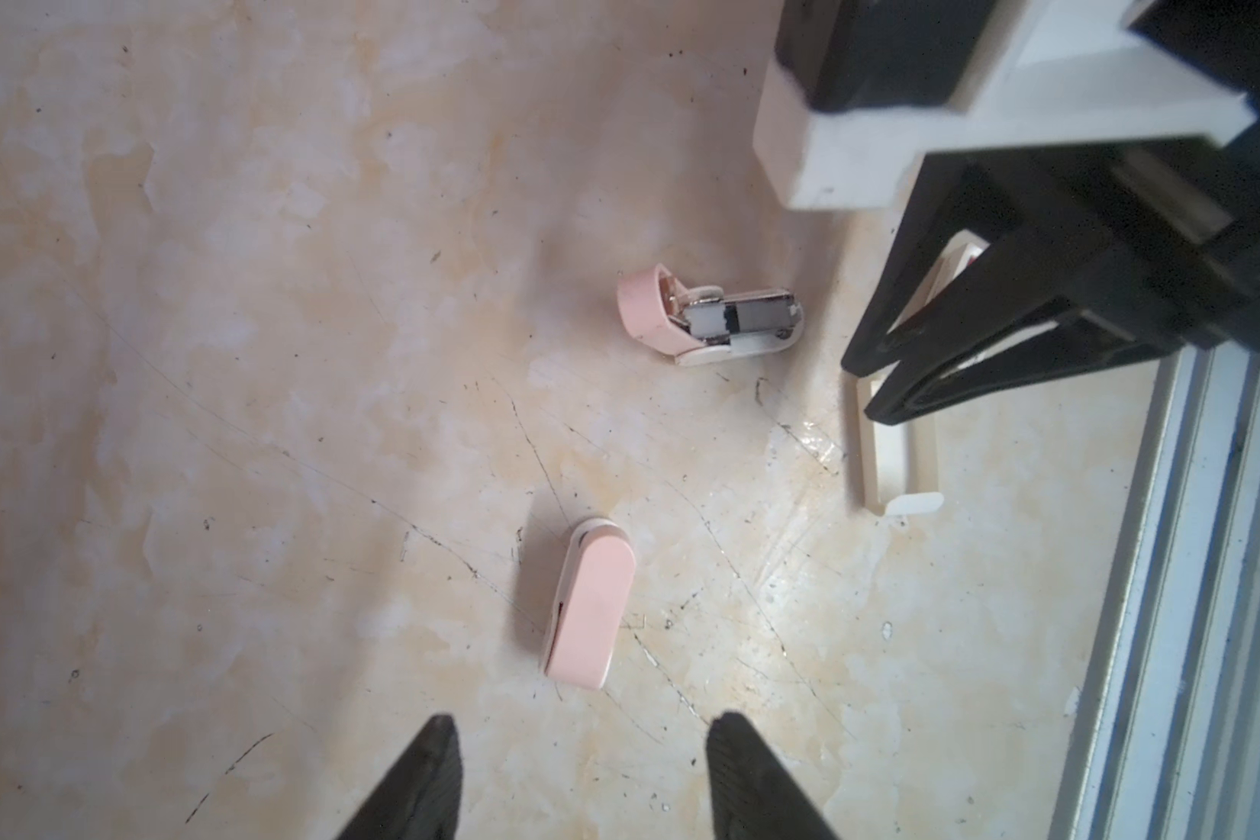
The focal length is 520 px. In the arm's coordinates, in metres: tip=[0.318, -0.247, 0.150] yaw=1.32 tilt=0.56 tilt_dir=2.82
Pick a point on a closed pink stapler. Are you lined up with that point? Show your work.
Closed pink stapler: at (588, 607)
Spot straight below the gripper: (567, 618)
Error right in the picture ≈ 0.008 m
Error up in the picture ≈ 0.004 m
Picture right, in the arm's axes = (cos(yaw), sin(yaw)) = (cos(1.32), sin(1.32)) = (0.248, 0.969)
Picture up, in the arm's axes = (-sin(yaw), cos(yaw)) = (-0.969, 0.248)
Move = error right × picture right + error up × picture up = 0.008 × (0.248, 0.969) + 0.004 × (-0.969, 0.248) = (-0.002, 0.009) m
Goal = tip + move = (0.318, -0.247) + (-0.002, 0.009) = (0.316, -0.238) m
Length of the move = √((-0.002)² + 0.009²) = 0.009 m
Lined up (within 0.02 m)? 0.009 < 0.02, so yes
